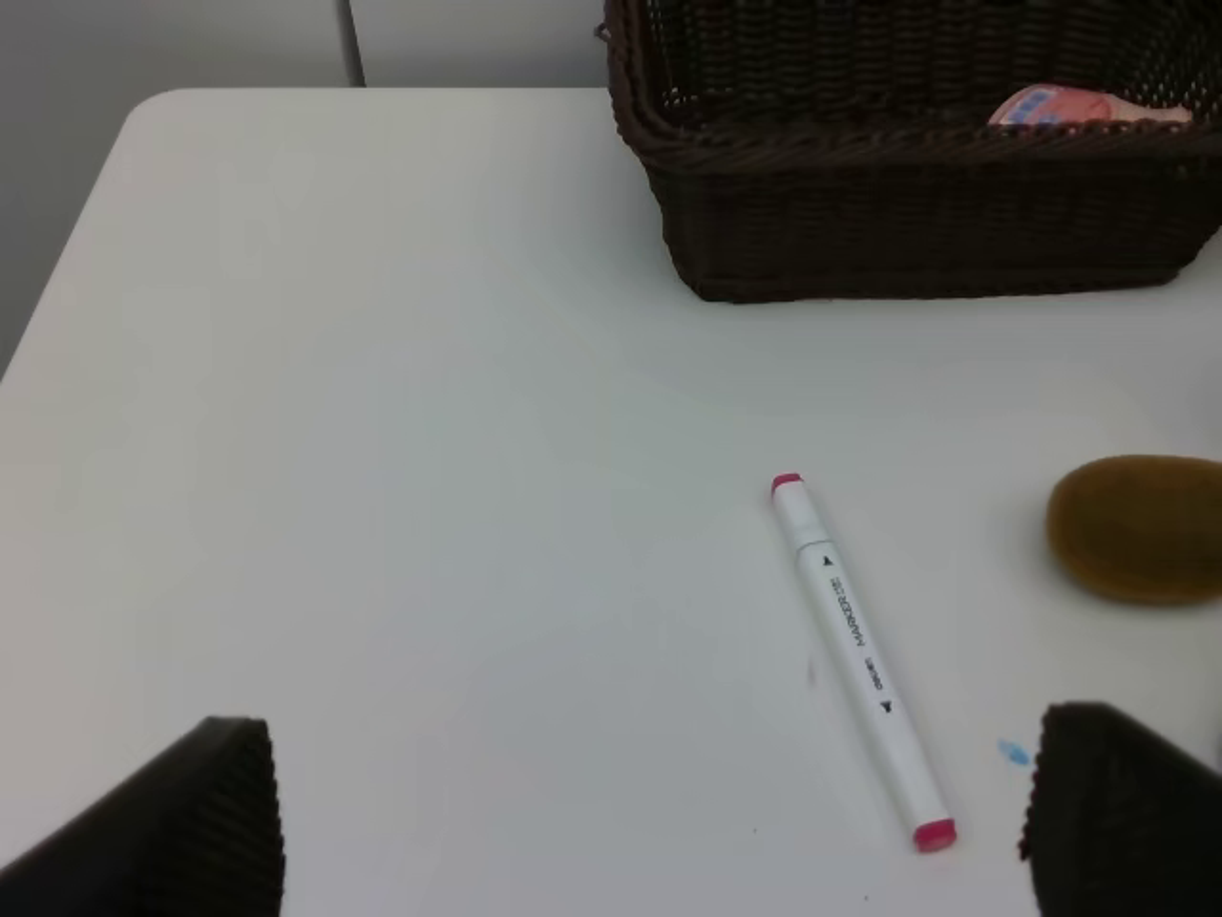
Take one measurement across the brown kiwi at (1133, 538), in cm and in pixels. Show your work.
Actual span ≈ 5.7 cm
Edge pixels: (1133, 455), (1133, 602)
Span in pixels = 602 - 455 = 147 px
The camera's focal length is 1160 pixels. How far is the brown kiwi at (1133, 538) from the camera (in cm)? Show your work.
Depth = focal length * actual span / span in pixels = 1160 * 5.7 / 147 = 45.0 cm
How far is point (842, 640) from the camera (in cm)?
40.9
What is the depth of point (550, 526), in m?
0.463
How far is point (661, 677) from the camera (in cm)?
41.5
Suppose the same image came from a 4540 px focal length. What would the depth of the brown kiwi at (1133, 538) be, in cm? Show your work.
Depth = focal length * actual span / span in pixels = 4540 * 5.7 / 147 = 176.0 cm
